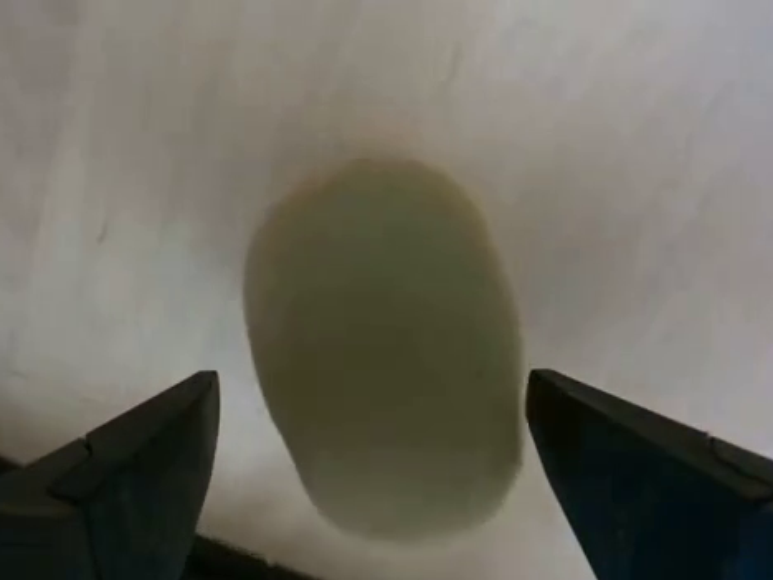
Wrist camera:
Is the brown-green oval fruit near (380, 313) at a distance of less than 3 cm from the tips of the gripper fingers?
yes
